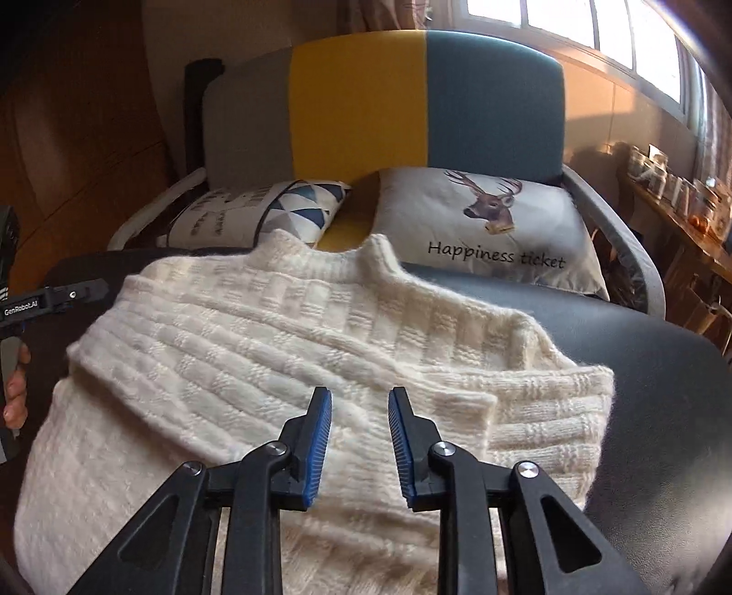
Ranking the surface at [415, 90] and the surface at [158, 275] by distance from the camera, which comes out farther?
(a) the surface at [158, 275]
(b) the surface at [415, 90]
b
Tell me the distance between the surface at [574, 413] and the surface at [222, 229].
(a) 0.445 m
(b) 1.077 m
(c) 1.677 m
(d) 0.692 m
d
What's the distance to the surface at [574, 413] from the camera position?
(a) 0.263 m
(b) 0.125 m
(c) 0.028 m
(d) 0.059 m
b
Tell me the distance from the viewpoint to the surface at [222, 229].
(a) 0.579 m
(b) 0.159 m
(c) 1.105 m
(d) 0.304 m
a
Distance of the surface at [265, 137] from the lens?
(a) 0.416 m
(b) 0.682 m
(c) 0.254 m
b
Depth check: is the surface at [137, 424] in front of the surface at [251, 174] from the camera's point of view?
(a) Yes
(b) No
a
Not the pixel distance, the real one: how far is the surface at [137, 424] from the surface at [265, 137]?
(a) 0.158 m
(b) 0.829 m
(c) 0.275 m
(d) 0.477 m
b
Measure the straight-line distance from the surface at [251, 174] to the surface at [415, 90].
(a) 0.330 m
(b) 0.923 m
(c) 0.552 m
c
